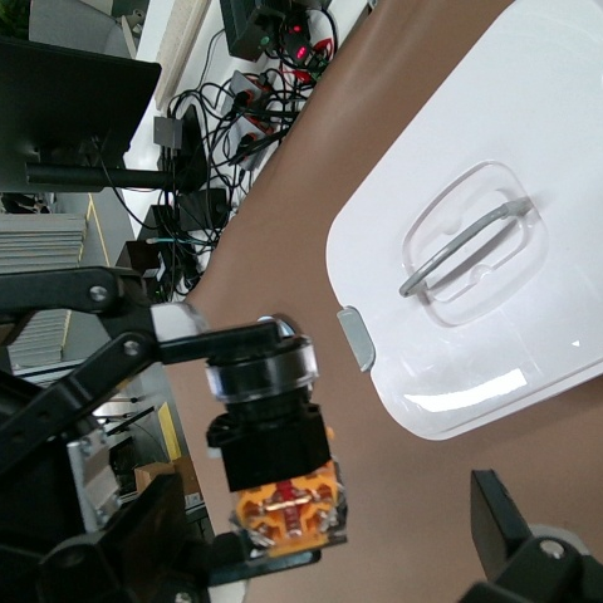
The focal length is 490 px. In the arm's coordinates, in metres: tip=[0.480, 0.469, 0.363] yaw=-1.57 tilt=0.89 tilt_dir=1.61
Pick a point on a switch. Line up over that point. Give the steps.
Switch: pixel (277, 457)
Going straight down, the gripper lands at: (327, 480)
Offset right in the image ~ -0.005 m
Offset up in the image ~ 0.011 m
Image right, in the arm's axes = (cos(yaw), sin(yaw)) = (cos(-1.57), sin(-1.57)) = (0.001, -1.000)
Image up, in the arm's axes = (-sin(yaw), cos(yaw)) = (1.000, 0.001)
Move = offset right * image right + offset up * image up = -0.005 * (0.001, -1.000) + 0.011 * (1.000, 0.001) = (0.011, 0.005) m
Target = tip + move = (0.480, 0.469) + (0.011, 0.005) = (0.491, 0.474) m
Length of the move = sqrt(0.011**2 + 0.005**2) = 0.012 m
Lined up before moving (within 0.02 m)? 0.012 < 0.02, so yes
